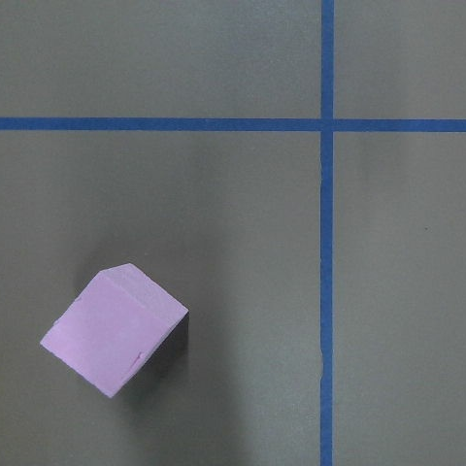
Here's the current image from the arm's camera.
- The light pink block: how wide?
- 8.1 cm.
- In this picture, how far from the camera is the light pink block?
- 29.3 cm.
